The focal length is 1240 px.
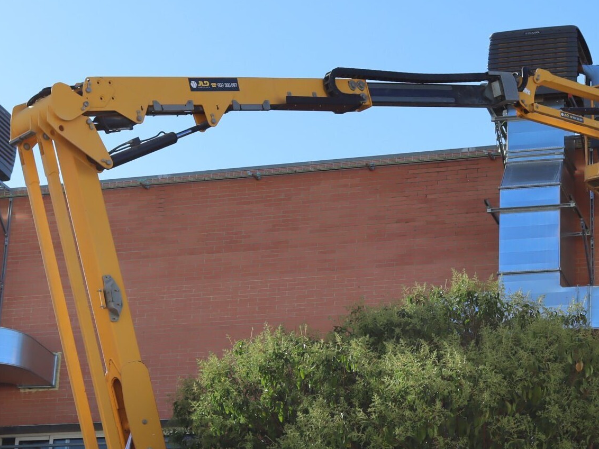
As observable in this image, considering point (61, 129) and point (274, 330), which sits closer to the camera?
point (61, 129)

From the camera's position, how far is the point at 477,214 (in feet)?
71.8

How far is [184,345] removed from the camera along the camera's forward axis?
2250cm

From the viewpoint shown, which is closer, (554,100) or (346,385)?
(346,385)

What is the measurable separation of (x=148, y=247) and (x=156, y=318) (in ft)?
4.84

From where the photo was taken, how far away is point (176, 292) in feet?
75.5

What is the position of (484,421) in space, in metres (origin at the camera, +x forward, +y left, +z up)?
(14.36, -2.15, -2.29)

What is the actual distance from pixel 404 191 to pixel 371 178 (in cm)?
70

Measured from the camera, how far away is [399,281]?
72.0ft

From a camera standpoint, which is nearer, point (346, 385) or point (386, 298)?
point (346, 385)

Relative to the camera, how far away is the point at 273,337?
16.0 metres

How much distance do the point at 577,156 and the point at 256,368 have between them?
28.4ft

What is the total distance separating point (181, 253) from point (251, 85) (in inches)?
303

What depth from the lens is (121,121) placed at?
15.5 meters

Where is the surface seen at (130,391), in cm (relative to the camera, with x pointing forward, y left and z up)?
(1465, 199, -196)

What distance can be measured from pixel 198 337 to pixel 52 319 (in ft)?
9.56

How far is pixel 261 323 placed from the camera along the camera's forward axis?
22.3m

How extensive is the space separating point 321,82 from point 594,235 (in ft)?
22.7

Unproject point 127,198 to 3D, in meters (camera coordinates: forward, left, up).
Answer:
(24.01, 3.33, 0.51)

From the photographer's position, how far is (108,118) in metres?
15.4

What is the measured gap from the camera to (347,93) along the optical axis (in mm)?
16535
